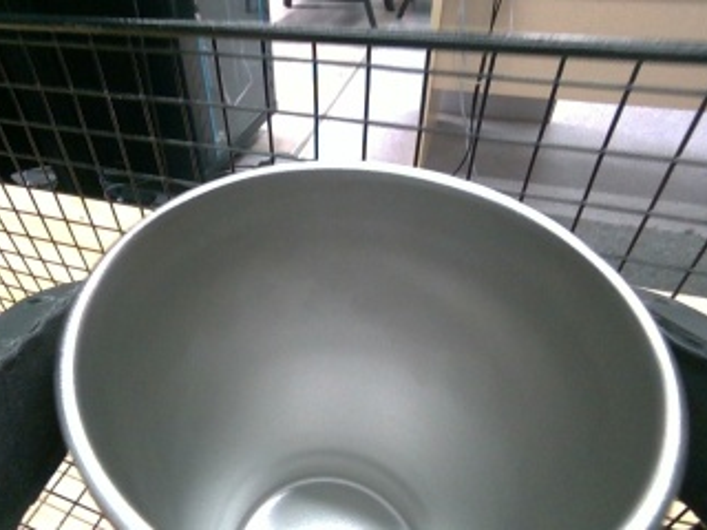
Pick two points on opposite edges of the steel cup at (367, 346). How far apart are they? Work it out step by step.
Real span: about 7.0 cm
Endpoints: (60, 346), (666, 346)
Span in pixels = 666 - 60 = 606 px
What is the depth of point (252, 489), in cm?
12.6
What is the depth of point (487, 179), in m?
1.58
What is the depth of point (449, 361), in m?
0.11
